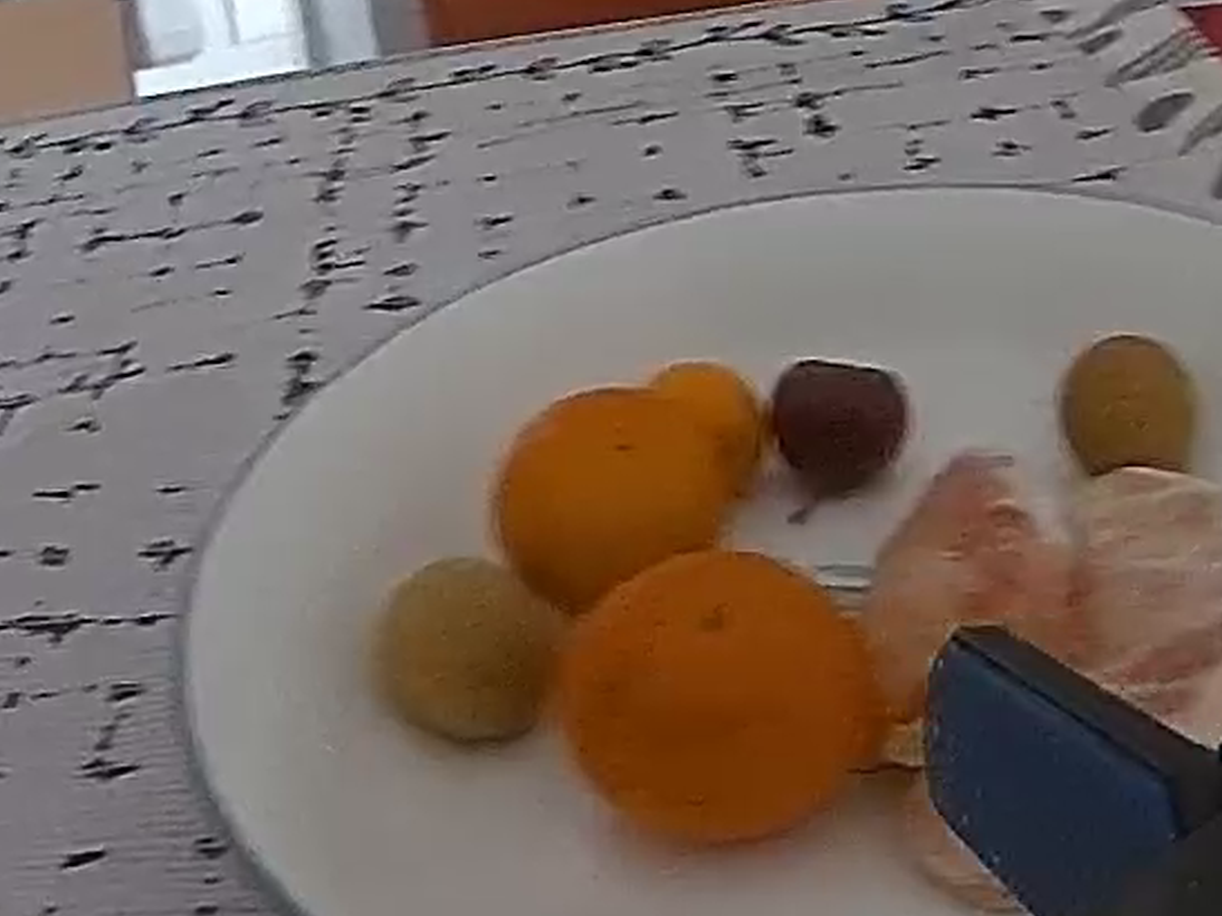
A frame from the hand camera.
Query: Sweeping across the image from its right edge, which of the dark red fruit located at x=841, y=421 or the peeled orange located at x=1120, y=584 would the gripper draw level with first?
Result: the peeled orange
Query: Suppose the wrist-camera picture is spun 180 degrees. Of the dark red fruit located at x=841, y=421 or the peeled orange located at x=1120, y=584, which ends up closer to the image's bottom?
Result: the dark red fruit
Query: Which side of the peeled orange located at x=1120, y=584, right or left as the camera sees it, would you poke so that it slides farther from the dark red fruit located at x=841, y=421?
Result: left
